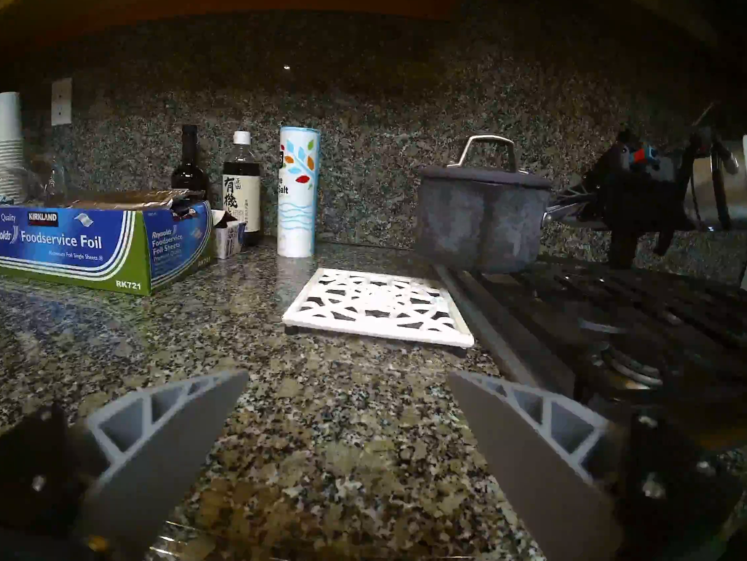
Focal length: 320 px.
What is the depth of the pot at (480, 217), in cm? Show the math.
Real size: about 13.3 cm
Opposite edges: (419, 195), (545, 210)
Size in pixels = sqrt((545 - 419)^2 + (210 - 195)^2) = 127 px
Depth = focal length * real size / size in pixels = 320 * 13.3 / 127 = 33.5 cm
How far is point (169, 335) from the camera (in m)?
0.276
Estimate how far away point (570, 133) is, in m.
0.594
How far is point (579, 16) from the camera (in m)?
0.507
